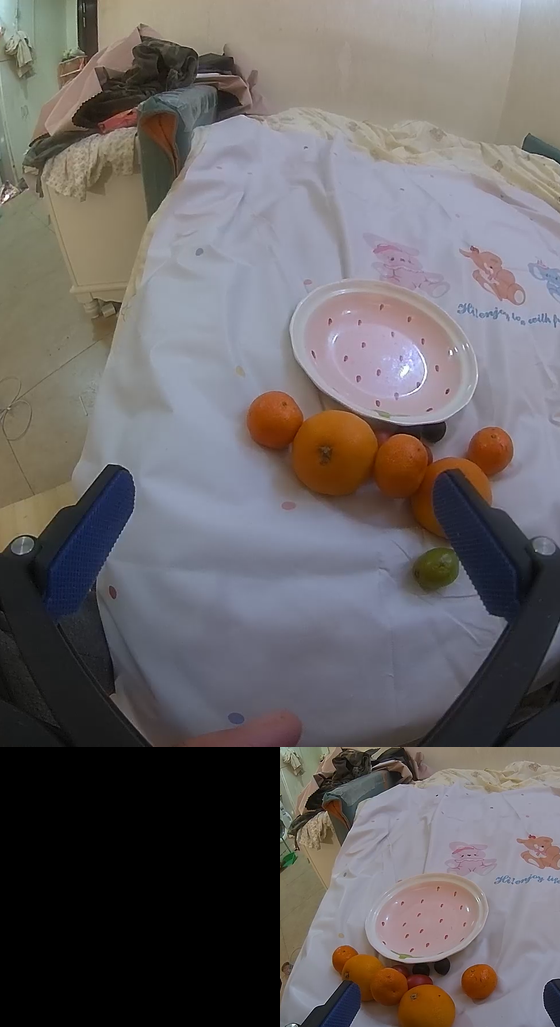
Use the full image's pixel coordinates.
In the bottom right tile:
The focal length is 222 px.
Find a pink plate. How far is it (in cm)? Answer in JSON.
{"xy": [426, 918], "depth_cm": 37.7}
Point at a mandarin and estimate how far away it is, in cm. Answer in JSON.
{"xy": [388, 986], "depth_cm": 23.5}
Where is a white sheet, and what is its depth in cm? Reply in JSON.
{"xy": [533, 931], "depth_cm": 31.3}
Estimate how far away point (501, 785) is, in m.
0.921
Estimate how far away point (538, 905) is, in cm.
34.7
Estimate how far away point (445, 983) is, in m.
0.282
